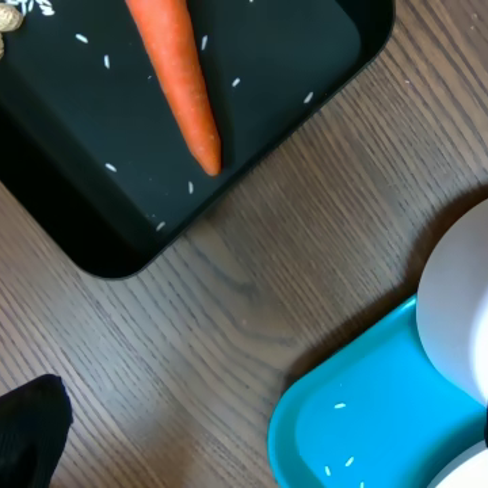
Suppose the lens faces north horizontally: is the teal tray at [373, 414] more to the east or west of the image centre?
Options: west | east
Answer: east
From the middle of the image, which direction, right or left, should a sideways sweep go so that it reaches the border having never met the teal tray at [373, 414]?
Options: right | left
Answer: left
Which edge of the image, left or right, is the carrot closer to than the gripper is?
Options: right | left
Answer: left
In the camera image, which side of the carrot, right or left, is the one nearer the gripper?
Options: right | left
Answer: right
